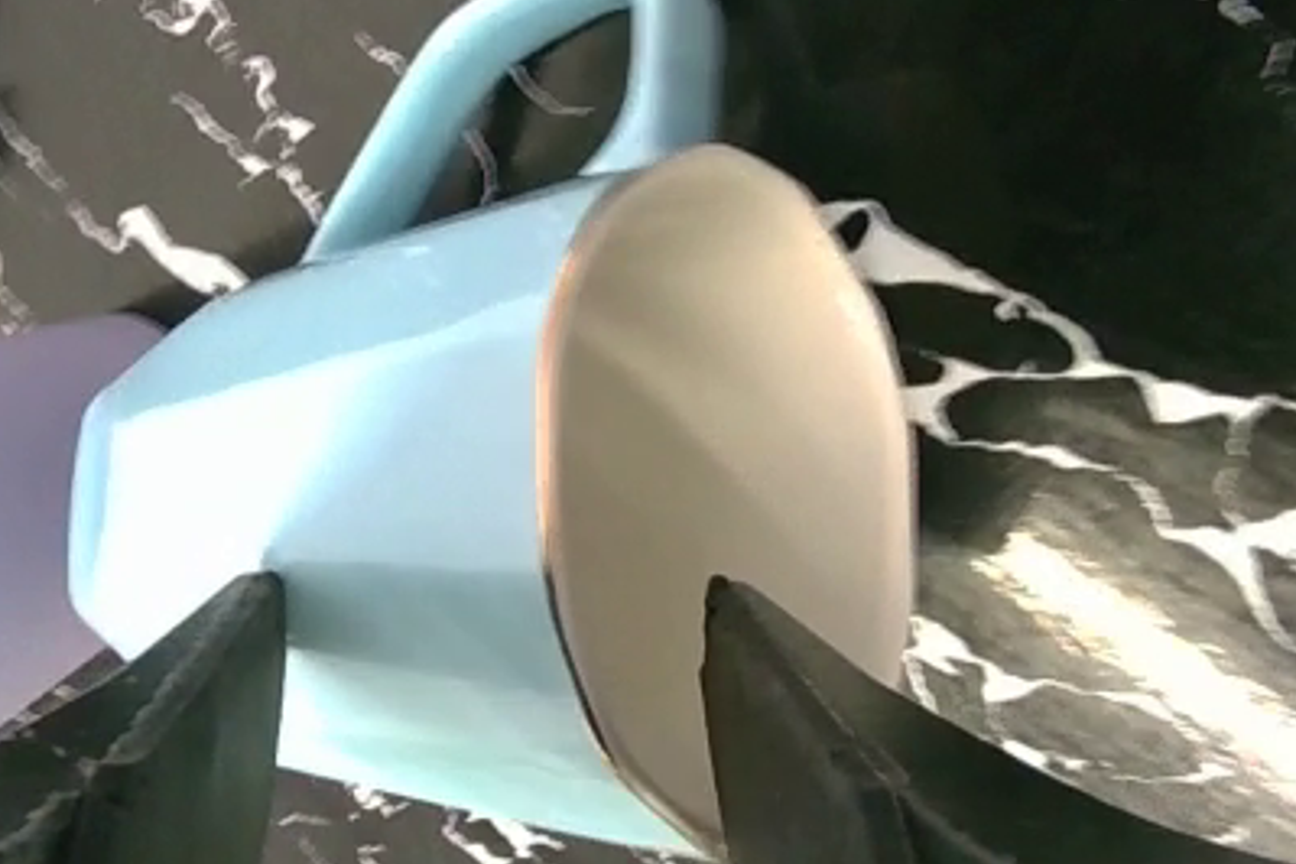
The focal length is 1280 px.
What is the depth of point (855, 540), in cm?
16.2
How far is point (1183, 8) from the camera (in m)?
0.146
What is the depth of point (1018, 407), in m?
0.173
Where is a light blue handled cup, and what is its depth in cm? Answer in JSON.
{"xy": [508, 427], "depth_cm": 11.6}
